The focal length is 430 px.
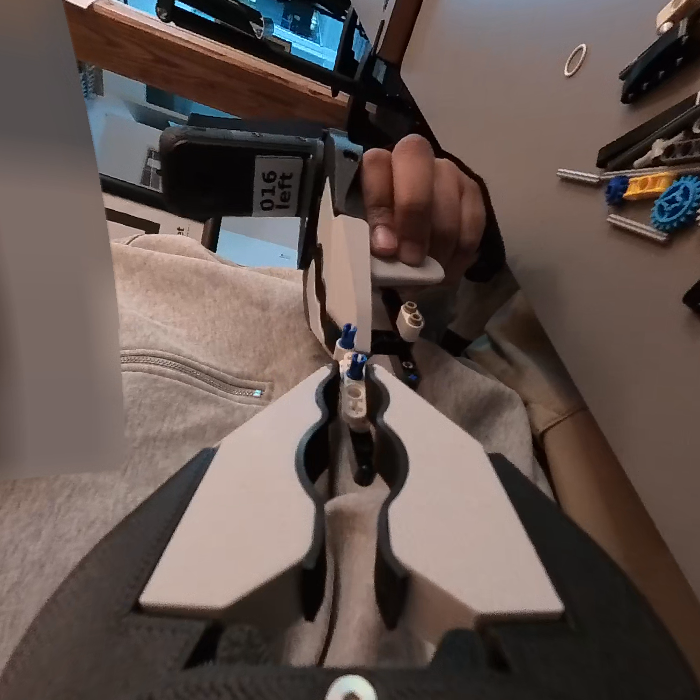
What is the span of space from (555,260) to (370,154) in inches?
5.03

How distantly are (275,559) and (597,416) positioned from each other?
0.194 m

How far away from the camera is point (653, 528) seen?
0.572 feet

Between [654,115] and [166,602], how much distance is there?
28.3 centimetres

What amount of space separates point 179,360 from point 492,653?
0.288 m

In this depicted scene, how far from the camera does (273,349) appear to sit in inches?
13.29

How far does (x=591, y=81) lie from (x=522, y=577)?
0.309 meters

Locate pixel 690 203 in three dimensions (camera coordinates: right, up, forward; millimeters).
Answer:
(140, 57, 186)

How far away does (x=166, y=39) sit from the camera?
1662 millimetres

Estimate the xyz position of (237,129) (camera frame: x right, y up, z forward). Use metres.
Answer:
(-0.064, 0.121, 0.266)

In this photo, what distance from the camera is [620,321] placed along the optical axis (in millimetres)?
210

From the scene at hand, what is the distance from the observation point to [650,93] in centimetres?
23.2

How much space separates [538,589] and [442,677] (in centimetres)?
2.3

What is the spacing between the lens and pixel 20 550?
0.199m

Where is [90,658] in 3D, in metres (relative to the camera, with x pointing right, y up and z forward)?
(-0.034, -0.042, 0.053)

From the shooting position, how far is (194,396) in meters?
0.288

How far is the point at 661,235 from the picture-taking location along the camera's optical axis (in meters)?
0.198

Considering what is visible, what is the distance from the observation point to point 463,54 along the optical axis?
1.567 ft
